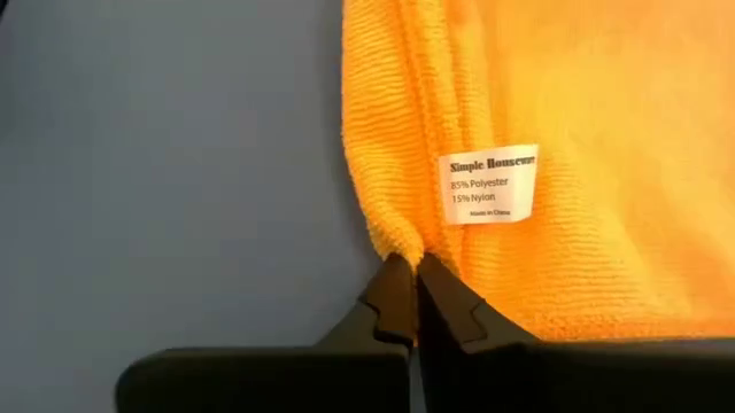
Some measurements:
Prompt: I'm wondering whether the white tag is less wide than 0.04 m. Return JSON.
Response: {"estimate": true}

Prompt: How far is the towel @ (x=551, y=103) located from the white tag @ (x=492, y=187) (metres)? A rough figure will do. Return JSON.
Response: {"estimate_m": 0.04}

